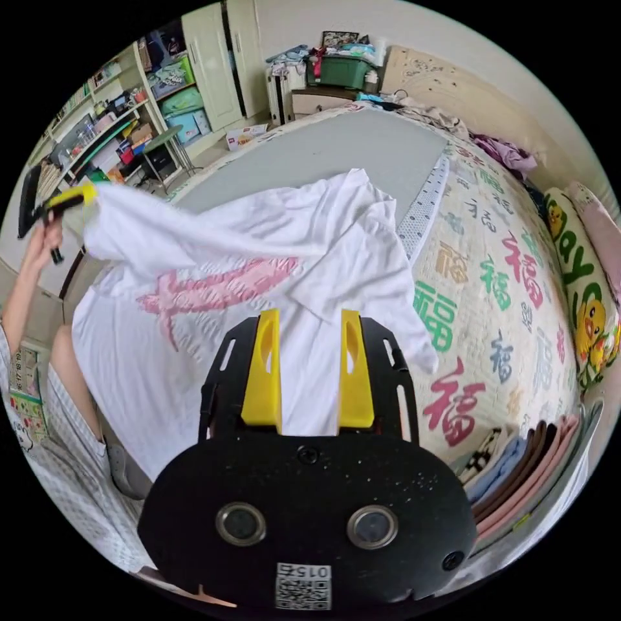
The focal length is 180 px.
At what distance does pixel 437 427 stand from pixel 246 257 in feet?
1.28

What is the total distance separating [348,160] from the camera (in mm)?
361

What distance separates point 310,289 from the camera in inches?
9.97

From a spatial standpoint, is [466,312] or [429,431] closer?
[429,431]

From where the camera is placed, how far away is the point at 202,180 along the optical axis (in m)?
0.35

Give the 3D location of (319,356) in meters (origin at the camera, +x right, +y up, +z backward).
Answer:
(0.010, -0.051, -0.230)

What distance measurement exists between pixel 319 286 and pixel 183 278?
0.23 m

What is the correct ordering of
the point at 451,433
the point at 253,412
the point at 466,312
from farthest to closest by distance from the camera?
the point at 466,312, the point at 451,433, the point at 253,412

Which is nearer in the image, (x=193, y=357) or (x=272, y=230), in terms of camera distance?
(x=193, y=357)

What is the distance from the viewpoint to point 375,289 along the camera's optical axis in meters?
0.26

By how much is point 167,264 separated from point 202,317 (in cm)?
14.0

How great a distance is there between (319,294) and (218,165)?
0.52 metres

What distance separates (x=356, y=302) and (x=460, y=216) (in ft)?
1.28

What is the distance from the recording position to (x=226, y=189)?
324 millimetres

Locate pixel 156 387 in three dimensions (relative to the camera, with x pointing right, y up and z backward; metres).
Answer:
(-0.240, -0.109, -0.208)

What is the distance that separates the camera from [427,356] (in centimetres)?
23.5

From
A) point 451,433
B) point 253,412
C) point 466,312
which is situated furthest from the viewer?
point 466,312

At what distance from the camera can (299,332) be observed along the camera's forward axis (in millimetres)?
236

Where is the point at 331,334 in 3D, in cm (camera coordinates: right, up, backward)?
(2.6, -2.3, -23.7)

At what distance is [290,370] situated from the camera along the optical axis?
0.734 ft

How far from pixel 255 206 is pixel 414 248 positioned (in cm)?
30.2

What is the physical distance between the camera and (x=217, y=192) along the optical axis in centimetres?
32.2

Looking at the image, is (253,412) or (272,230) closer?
(253,412)
